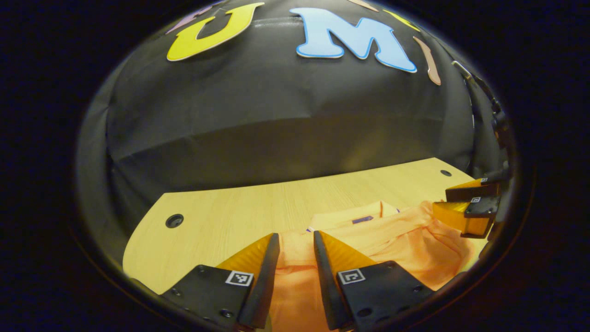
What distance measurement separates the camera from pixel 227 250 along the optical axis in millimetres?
186

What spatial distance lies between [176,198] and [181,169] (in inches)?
3.75

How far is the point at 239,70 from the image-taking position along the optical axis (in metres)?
0.247

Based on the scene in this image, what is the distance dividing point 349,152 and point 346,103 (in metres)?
0.142

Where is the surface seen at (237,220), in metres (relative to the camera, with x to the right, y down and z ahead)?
(-0.111, 0.109, 0.253)

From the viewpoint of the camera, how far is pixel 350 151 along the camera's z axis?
36.0cm

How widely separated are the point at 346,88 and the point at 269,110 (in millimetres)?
196

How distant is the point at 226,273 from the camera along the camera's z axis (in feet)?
0.198

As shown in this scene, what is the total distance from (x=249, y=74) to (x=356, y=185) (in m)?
0.389

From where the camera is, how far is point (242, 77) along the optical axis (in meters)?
0.255

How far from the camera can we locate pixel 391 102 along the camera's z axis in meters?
0.298

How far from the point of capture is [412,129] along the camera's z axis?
1.135ft

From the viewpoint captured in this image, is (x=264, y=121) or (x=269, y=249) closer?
(x=269, y=249)

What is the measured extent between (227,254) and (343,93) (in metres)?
0.436

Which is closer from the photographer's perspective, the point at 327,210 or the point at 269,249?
the point at 269,249

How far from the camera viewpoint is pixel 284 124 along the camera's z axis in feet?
1.032

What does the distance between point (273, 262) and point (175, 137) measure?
15.76 inches

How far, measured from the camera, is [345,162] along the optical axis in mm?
372

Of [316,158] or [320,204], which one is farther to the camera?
[316,158]

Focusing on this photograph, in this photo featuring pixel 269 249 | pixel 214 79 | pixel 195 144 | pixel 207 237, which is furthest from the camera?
pixel 195 144

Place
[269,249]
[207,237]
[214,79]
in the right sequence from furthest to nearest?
[214,79]
[207,237]
[269,249]

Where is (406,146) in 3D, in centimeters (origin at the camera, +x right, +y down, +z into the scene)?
(36.2, -8.7, 37.2)

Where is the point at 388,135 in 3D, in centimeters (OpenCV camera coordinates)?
(26.6, -11.2, 34.9)
